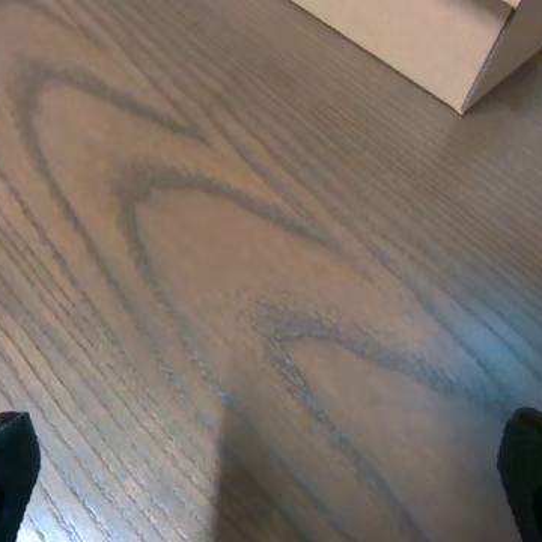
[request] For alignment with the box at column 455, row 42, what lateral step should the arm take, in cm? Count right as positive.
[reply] 8.9
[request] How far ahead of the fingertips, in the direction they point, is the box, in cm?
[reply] 18.4
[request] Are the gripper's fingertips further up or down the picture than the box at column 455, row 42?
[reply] down
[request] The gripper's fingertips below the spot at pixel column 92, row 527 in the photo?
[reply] no
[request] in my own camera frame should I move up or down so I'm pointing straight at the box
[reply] up
